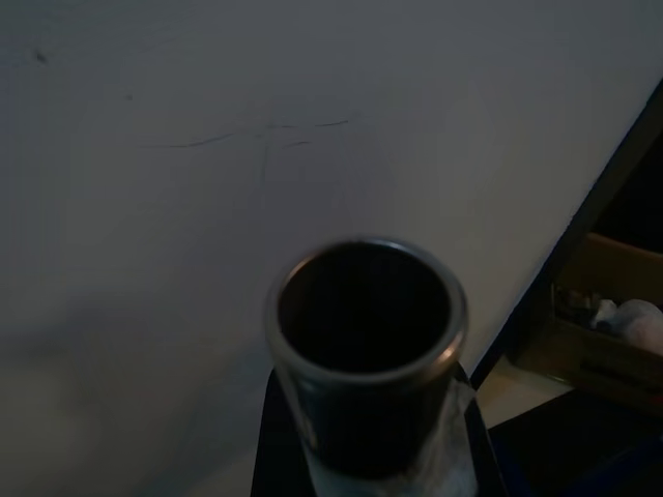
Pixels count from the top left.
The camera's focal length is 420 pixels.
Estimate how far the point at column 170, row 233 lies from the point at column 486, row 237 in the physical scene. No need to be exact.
Approximately 23 centimeters.
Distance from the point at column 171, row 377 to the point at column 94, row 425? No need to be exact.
Best guess: 5 centimeters.
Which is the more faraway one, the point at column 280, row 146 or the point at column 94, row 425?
The point at column 94, row 425 is the farther one.
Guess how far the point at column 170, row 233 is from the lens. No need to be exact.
It's 18 centimeters away.
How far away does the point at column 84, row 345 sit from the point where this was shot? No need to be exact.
Approximately 20 centimeters.
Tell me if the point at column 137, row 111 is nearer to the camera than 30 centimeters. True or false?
True
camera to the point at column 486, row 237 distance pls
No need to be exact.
Its depth is about 31 centimeters.
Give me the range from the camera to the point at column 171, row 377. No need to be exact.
Around 25 centimeters.
